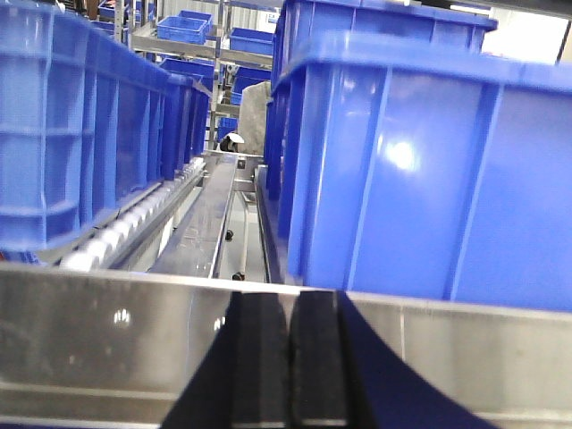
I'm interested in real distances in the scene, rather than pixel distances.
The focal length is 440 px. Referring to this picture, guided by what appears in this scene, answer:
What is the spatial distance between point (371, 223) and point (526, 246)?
0.10m

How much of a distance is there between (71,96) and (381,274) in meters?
0.25

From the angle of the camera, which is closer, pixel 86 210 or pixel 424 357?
pixel 424 357

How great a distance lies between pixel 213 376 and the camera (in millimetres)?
81

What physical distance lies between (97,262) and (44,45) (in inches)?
6.33

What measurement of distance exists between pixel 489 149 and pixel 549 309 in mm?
112

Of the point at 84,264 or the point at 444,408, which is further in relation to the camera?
the point at 84,264

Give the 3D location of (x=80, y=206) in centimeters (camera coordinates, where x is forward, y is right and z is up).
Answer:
(36.2, -16.5, -0.5)

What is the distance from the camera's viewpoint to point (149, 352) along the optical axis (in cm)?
26.6

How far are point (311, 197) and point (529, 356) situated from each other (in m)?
0.17

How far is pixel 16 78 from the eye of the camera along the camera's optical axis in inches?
11.25

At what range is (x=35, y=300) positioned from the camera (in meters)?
0.25

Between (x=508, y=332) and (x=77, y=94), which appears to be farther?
(x=77, y=94)

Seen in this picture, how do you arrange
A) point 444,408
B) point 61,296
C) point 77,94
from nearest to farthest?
point 444,408 → point 61,296 → point 77,94

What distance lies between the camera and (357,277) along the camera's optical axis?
0.28 meters

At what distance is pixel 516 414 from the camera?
0.950 feet

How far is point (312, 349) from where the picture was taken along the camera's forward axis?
89 mm

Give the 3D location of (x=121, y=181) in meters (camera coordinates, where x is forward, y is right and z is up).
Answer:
(0.483, -0.177, 0.020)

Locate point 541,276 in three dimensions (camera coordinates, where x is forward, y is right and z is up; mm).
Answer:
(279, 160, -48)

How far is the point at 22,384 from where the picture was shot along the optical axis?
26.8cm

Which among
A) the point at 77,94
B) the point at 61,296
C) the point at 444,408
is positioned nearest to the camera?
the point at 444,408

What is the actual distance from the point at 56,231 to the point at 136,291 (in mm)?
109

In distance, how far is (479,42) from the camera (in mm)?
672
